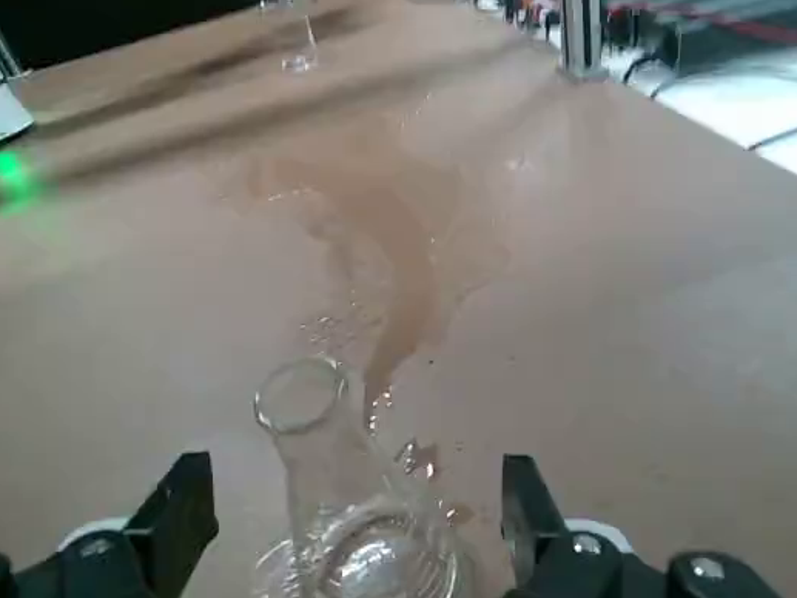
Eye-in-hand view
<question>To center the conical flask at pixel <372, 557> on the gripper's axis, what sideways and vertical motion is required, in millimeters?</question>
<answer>left 3 mm, then down 121 mm</answer>
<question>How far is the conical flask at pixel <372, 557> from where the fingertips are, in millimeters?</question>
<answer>188 mm</answer>
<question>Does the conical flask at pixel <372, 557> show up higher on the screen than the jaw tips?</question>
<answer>no</answer>
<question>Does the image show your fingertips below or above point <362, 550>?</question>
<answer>above</answer>
